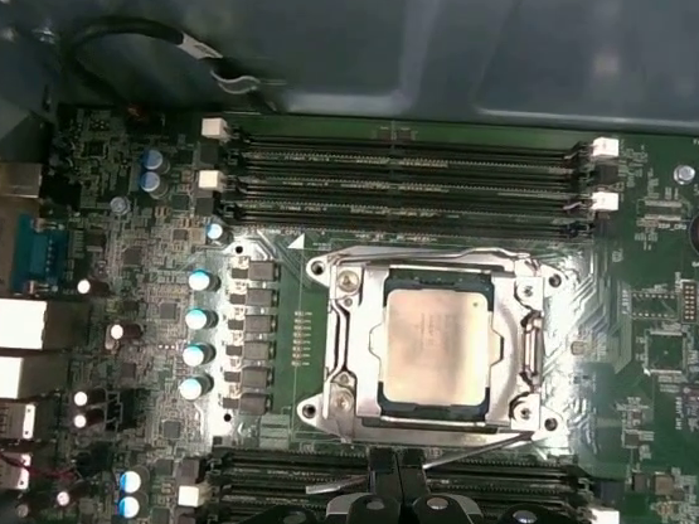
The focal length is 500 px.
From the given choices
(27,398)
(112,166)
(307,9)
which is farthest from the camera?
(112,166)

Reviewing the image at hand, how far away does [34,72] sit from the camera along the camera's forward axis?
0.160 metres

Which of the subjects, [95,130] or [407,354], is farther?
[95,130]

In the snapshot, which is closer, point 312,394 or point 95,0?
point 95,0

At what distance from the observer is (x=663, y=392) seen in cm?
19.0

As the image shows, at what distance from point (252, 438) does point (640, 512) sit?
0.153m

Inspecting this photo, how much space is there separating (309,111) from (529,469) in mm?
166

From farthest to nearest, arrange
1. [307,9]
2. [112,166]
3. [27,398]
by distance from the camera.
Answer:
1. [112,166]
2. [27,398]
3. [307,9]

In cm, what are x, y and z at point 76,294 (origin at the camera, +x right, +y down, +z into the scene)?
(-10.8, 1.3, 20.0)

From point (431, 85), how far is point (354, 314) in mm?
89

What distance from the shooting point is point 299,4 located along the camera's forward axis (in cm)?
14.3

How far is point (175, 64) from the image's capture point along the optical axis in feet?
0.579

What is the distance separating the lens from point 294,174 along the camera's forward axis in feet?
0.656

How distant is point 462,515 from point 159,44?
0.534ft

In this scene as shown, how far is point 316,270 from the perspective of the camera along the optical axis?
0.200 metres

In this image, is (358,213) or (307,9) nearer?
(307,9)

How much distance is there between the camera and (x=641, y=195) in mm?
199

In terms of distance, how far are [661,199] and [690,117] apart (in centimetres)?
3.2

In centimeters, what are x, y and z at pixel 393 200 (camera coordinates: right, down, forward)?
(1.8, -2.4, 19.9)

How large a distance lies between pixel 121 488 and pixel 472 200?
6.81 inches

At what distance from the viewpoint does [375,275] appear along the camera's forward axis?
0.192m

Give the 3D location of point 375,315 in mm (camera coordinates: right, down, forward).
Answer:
(10, 20, 190)

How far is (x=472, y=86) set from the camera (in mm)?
178
